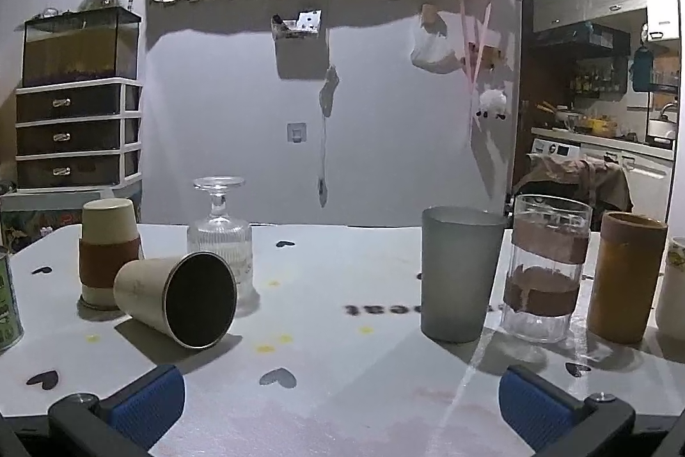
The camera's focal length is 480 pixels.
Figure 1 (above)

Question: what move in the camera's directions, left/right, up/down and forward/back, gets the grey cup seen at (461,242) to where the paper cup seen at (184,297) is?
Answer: left by 23.8 centimeters, down by 4.8 centimeters and forward by 1.7 centimeters

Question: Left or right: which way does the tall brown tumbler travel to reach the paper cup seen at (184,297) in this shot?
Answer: left

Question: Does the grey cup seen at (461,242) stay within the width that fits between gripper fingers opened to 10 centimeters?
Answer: yes

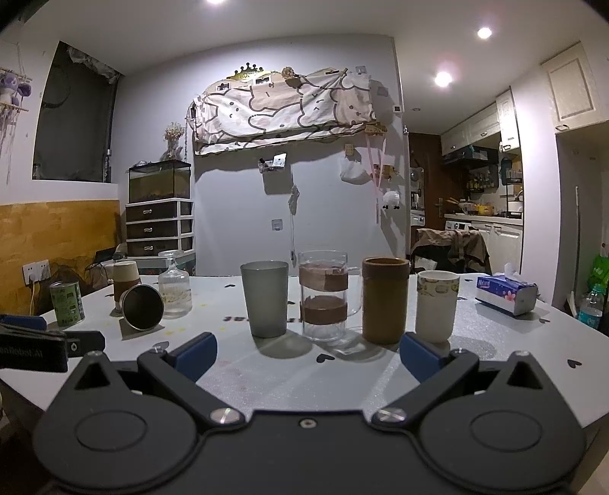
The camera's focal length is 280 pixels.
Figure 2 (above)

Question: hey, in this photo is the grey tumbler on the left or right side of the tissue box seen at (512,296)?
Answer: left

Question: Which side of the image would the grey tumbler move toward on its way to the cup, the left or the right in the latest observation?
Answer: right

